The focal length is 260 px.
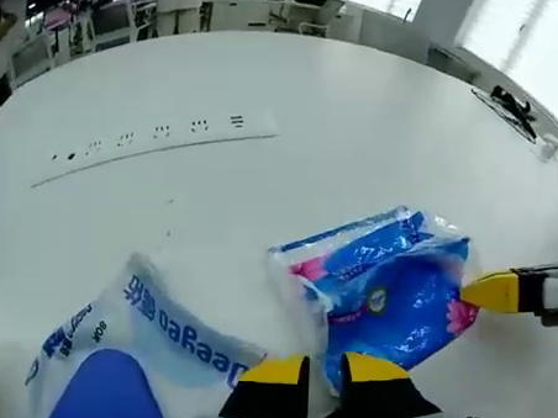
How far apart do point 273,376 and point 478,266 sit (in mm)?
219

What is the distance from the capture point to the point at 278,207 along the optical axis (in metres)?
0.203

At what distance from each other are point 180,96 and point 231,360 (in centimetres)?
32.4

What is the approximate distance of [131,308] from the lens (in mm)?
126

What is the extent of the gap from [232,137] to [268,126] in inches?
1.80

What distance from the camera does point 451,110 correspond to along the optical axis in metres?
0.484

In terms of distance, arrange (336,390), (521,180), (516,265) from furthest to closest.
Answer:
(521,180)
(516,265)
(336,390)

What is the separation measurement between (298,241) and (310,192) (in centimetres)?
5.2

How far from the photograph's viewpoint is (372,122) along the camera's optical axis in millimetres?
329

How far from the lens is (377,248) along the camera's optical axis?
16.8 centimetres

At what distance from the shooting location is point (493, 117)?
2.013ft

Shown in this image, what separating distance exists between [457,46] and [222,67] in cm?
251.5

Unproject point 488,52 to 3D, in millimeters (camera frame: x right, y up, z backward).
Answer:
(1695, 1483, -1406)

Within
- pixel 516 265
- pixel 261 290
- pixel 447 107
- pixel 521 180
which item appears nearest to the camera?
pixel 261 290

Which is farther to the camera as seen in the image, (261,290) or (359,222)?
(359,222)

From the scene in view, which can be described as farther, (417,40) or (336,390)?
(417,40)

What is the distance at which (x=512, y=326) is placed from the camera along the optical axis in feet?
0.484

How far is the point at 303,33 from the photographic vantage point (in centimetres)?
228.8

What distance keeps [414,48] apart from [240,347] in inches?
62.71

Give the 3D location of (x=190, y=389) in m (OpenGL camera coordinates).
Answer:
(-0.049, -0.087, -0.103)

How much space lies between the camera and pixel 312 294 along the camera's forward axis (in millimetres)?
142

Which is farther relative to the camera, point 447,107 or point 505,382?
point 447,107

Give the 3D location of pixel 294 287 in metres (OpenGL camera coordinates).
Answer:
(0.009, -0.050, -0.159)
